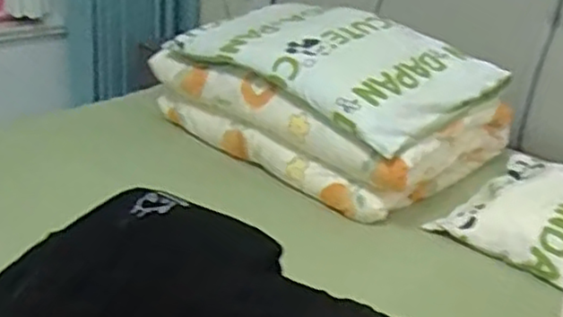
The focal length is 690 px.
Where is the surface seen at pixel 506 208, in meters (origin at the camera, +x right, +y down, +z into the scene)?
(0.413, 0.093, 1.273)

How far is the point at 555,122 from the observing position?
61.67 inches

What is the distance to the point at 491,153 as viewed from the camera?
1.52 meters

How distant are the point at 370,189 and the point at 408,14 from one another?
63.0 centimetres

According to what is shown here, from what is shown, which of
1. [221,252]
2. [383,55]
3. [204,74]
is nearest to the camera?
[221,252]

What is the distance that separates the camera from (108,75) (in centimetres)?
249.8

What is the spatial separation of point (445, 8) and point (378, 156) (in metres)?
0.61

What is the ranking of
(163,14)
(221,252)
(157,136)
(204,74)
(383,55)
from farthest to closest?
(163,14)
(157,136)
(204,74)
(383,55)
(221,252)

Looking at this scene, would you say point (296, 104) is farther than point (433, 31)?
No

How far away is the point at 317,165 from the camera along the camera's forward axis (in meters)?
1.38

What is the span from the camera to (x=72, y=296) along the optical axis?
76.3 cm

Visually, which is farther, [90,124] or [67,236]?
[90,124]

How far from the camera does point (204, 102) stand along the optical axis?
5.035 ft

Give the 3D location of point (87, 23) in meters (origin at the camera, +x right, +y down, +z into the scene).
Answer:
(-0.677, -0.468, 2.416)

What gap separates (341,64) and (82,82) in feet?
4.58

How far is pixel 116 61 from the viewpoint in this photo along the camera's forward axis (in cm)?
249.0

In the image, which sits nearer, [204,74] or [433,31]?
[204,74]

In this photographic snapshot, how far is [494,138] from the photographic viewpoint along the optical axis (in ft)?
4.97

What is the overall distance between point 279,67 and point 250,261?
2.121 ft

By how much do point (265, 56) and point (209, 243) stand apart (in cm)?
68.6

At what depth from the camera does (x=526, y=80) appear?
5.209 feet

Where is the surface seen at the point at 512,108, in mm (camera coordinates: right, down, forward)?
(526, -114, 1587)

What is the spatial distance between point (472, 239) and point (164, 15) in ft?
5.49
